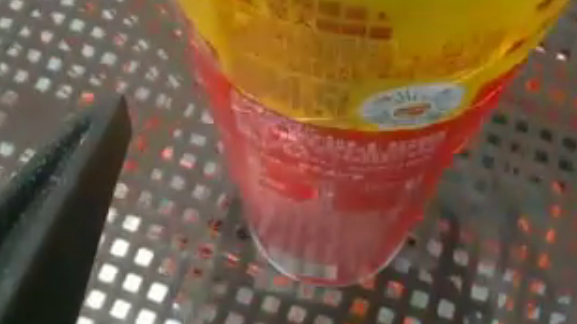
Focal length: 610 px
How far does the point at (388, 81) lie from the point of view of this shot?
107mm.
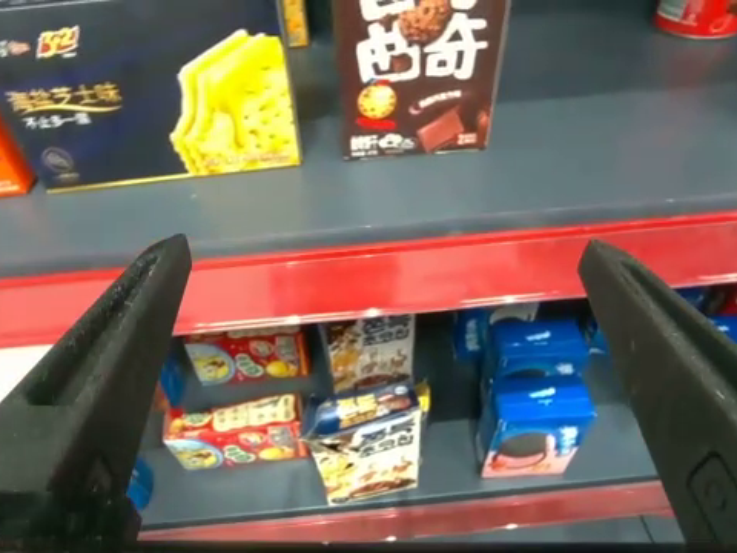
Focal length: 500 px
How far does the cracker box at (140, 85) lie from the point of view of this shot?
261mm.
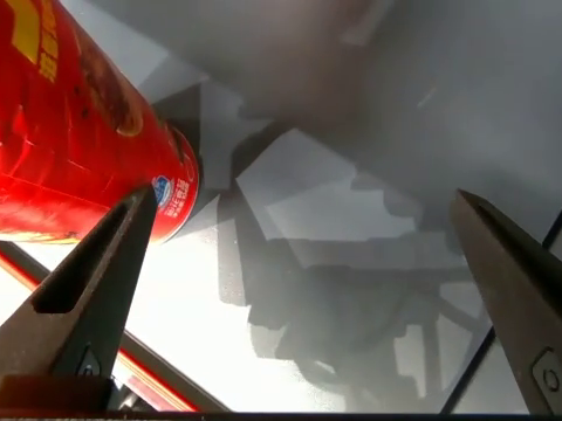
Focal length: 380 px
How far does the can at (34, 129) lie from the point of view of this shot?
83mm.
